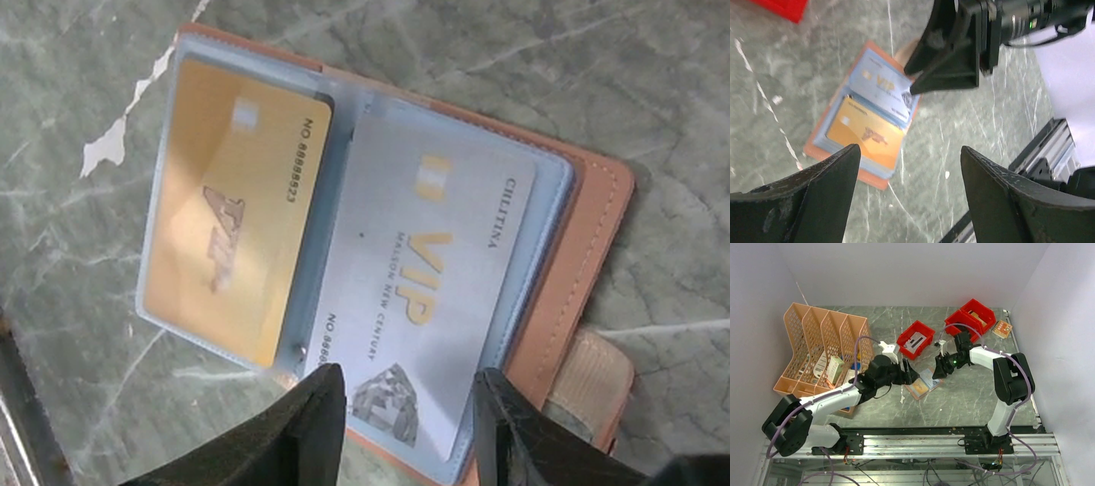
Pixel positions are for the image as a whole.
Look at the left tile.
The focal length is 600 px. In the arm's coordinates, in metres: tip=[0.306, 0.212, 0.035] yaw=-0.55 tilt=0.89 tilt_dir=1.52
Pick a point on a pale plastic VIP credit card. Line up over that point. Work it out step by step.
Pale plastic VIP credit card: at (434, 270)
Going straight down, the gripper lands at: (446, 360)
Error right in the picture: about -0.003 m
Error up in the picture: about 0.024 m
Picture right, in the arm's axes = (cos(yaw), sin(yaw)) = (cos(-0.55), sin(-0.55)) = (0.853, -0.523)
Picture up, in the arm's axes = (-sin(yaw), cos(yaw)) = (0.523, 0.853)
Move = error right * picture right + error up * picture up = -0.003 * (0.853, -0.523) + 0.024 * (0.523, 0.853) = (0.010, 0.022) m
Target = tip + move = (0.306, 0.212) + (0.010, 0.022) = (0.316, 0.234) m
Length of the move = sqrt(0.010^2 + 0.022^2) = 0.024 m
Lined up before moving (within 0.02 m)? 0.024 >= 0.02, so no
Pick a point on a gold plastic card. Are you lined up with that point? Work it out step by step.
Gold plastic card: at (233, 233)
Going straight down, the gripper lands at: (446, 360)
Error right in the picture: about -0.072 m
Error up in the picture: about 0.033 m
Picture right, in the arm's axes = (cos(yaw), sin(yaw)) = (cos(-0.55), sin(-0.55)) = (0.853, -0.523)
Picture up, in the arm's axes = (-sin(yaw), cos(yaw)) = (0.523, 0.853)
Move = error right * picture right + error up * picture up = -0.072 * (0.853, -0.523) + 0.033 * (0.523, 0.853) = (-0.044, 0.066) m
Target = tip + move = (0.306, 0.212) + (-0.044, 0.066) = (0.262, 0.278) m
Length of the move = sqrt((-0.044)^2 + 0.066^2) = 0.079 m
Lined up (within 0.02 m)? 0.079 >= 0.02, so no
